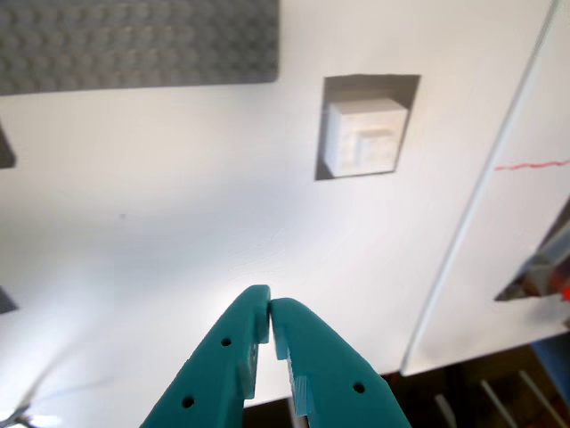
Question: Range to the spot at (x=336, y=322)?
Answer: 11.3 inches

